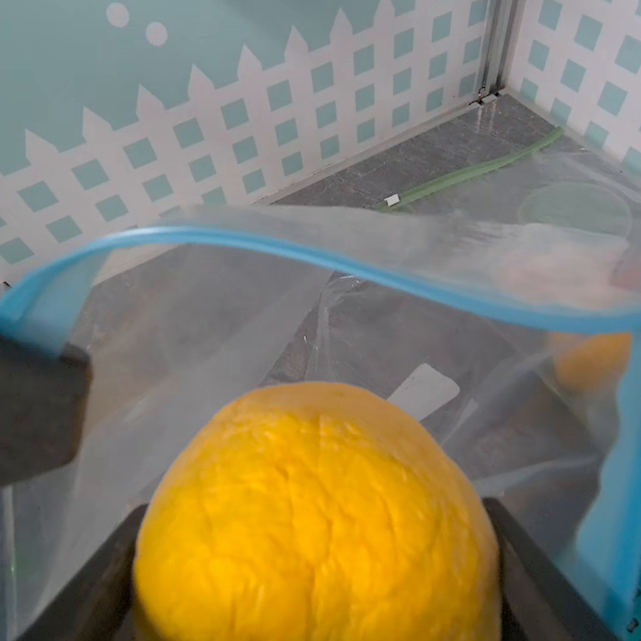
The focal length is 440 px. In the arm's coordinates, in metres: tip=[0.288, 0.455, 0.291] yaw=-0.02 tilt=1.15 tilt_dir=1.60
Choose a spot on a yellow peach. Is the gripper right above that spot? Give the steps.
Yellow peach: pixel (316, 523)
Going straight down, the gripper lands at: (318, 543)
Offset right in the picture ~ 0.002 m
Offset up in the picture ~ -0.002 m
Picture right, in the arm's axes = (cos(yaw), sin(yaw)) = (cos(-0.02), sin(-0.02)) = (1.000, -0.020)
Picture up, in the arm's axes = (-sin(yaw), cos(yaw)) = (0.020, 1.000)
Move = offset right * picture right + offset up * picture up = 0.002 * (1.000, -0.020) + (-0.002) * (0.020, 1.000) = (0.002, -0.002) m
Goal = tip + move = (0.288, 0.455) + (0.002, -0.002) = (0.290, 0.453) m
Distance to move = sqrt(0.002**2 + (-0.002)**2) = 0.003 m
Lined up (within 0.02 m)? 0.003 < 0.02, so yes
